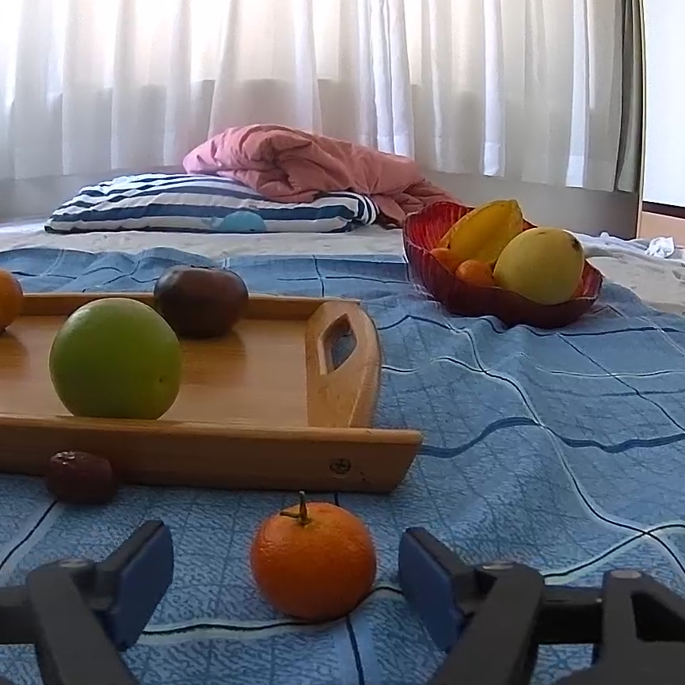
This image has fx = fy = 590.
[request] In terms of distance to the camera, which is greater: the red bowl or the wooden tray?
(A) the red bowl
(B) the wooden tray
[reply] (A) the red bowl
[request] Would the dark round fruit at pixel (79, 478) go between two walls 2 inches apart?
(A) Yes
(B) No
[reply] (A) Yes
